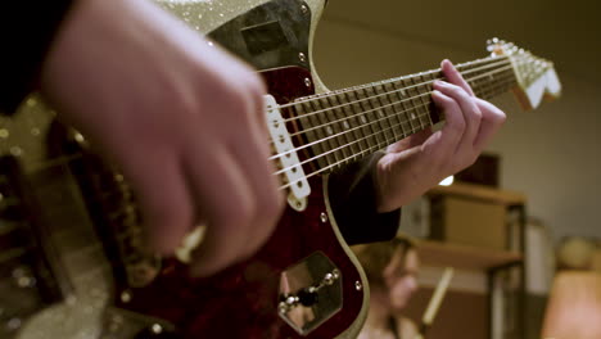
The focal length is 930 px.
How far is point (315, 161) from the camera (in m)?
1.284
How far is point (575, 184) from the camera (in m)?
4.600
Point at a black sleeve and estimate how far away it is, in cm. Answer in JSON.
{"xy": [360, 204], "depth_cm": 150.1}
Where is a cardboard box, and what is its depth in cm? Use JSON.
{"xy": [469, 222], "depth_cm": 381.8}
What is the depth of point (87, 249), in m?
0.984
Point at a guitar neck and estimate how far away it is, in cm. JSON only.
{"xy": [384, 111], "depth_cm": 144.6}
